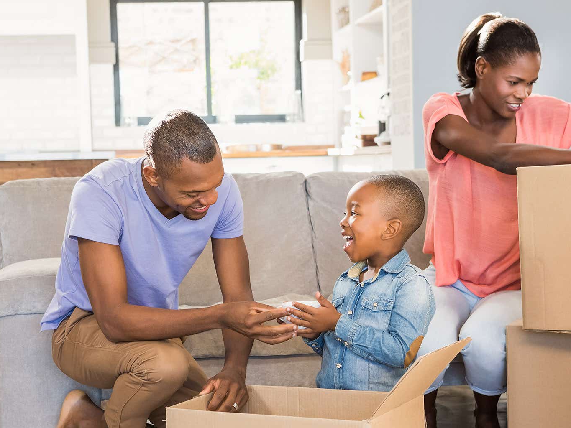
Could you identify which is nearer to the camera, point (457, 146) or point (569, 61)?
point (457, 146)

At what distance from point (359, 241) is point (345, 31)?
4.51 metres

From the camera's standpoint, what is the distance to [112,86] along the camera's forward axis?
652 centimetres

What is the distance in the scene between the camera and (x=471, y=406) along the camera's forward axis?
2763 millimetres

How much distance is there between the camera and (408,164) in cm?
405

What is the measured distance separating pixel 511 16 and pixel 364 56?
1606mm

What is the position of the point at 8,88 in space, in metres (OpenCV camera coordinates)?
(-2.22, -1.00, 6.16)

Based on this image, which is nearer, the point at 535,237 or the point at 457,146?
the point at 535,237

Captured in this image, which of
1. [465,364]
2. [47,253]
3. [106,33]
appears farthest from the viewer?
[106,33]

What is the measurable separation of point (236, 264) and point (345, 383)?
1.26ft

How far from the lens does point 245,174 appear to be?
2.73 m

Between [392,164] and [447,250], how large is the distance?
2352 mm

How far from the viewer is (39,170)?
4.42 meters

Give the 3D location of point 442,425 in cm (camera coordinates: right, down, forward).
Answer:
(50, 68, 250)

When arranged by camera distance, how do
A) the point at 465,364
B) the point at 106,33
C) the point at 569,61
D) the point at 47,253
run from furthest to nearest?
the point at 106,33 > the point at 569,61 > the point at 47,253 > the point at 465,364

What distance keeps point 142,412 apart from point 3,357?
1.94 feet

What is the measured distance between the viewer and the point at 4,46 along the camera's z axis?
6103 mm

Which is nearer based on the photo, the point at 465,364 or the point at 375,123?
the point at 465,364

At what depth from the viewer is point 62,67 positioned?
20.3 ft

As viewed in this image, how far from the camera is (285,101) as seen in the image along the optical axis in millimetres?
6870

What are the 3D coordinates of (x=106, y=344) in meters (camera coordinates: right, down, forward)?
(-0.39, 0.28, 1.68)

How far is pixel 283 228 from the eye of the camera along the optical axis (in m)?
2.65

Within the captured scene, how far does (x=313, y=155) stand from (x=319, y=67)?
4.13 ft
